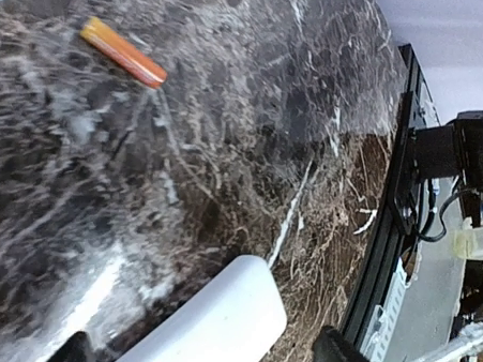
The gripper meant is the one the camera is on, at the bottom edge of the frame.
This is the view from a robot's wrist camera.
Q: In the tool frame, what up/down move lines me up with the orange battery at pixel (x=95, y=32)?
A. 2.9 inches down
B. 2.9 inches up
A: B.
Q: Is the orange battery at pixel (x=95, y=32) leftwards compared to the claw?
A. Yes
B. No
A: A.
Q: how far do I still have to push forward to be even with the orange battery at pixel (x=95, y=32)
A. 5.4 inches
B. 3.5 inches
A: B.
